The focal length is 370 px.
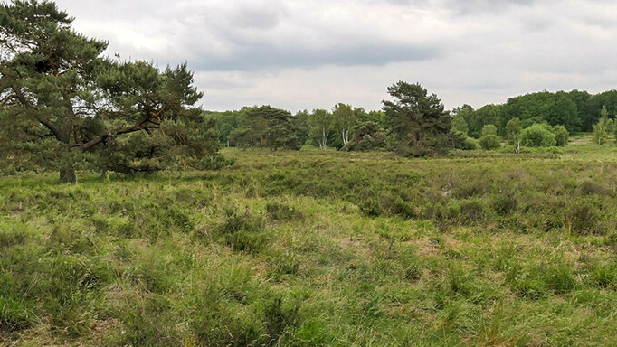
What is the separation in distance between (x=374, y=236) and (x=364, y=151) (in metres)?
48.8

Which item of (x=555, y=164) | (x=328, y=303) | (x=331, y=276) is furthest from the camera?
(x=555, y=164)

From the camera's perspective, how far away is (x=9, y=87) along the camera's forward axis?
1828cm

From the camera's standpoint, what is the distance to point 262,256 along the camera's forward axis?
6.52 meters

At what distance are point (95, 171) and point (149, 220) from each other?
41.7 feet

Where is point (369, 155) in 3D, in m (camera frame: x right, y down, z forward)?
(7.67, -2.15, 45.12)

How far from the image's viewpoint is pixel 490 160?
30.9 m

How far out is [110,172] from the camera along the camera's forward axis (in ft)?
75.4

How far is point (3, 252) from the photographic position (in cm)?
542

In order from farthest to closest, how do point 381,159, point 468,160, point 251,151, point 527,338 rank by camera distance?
point 251,151
point 381,159
point 468,160
point 527,338

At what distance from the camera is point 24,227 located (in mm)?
7300

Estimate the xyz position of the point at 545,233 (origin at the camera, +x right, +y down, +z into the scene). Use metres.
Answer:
(5.35, 1.36, 7.89)

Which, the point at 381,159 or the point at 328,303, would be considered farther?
the point at 381,159

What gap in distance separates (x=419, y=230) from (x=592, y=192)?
7.65 m

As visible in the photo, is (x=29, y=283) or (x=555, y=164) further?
(x=555, y=164)

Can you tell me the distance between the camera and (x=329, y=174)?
19.2 m

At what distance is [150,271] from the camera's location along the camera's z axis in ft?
17.3

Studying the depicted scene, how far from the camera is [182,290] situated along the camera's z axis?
4.72 m

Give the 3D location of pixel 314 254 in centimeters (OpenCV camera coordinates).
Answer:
(12, 147, 661)

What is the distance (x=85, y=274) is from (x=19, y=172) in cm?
2308

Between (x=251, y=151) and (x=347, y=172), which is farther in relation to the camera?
(x=251, y=151)

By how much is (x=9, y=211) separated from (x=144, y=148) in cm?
1117

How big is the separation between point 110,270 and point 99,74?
15.3 meters
